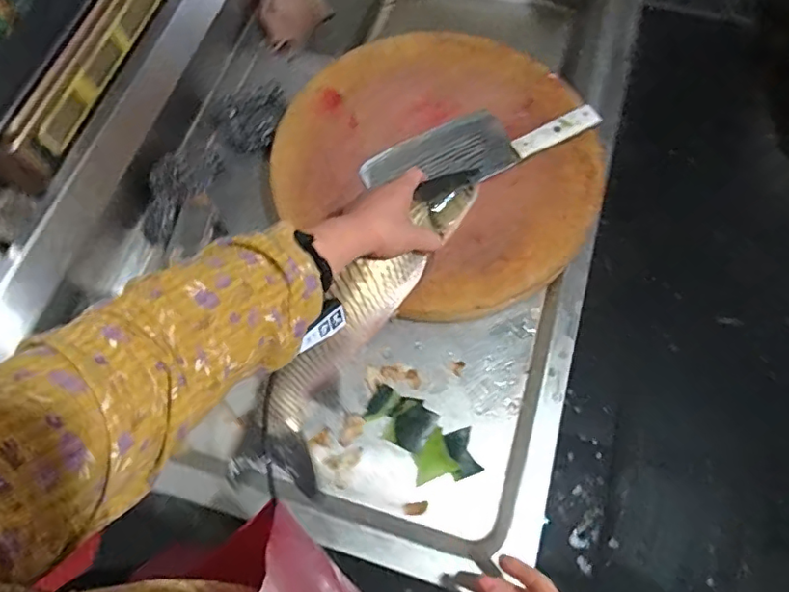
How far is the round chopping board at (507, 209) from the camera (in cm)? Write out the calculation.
Edge pixels: (269, 176), (604, 176)
Physical size: about 42.6 cm
Apparent size = 604 - 269 = 335 px
Focal length: about 550 px
Distance from the camera = focal length * physical size / apparent size = 550 * 42.6 / 335 = 69.9 cm
